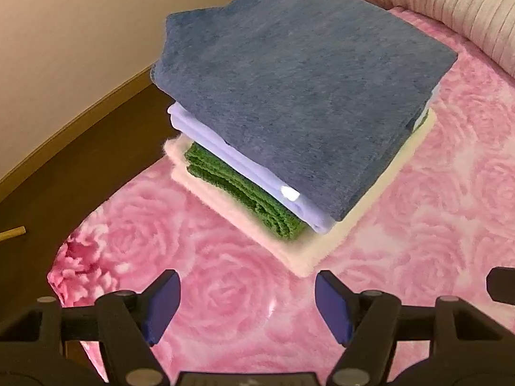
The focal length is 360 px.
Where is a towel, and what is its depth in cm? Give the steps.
Position in the image: (206, 166)
Edge pixels: (185, 152), (299, 233)
Span in the image = √((299 − 185)² + (233 − 152)²) = 140 px
True span ≈ 14.8 cm
Depth = focal length × true span / span in the image = 360 × 14.8 / 140 = 38.1 cm
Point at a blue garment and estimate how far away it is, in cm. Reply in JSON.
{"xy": [311, 80], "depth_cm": 31.9}
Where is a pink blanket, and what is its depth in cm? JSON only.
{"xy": [497, 187], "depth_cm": 40.6}
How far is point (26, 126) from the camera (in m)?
1.080
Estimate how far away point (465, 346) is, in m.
0.062
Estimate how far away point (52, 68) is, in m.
1.015
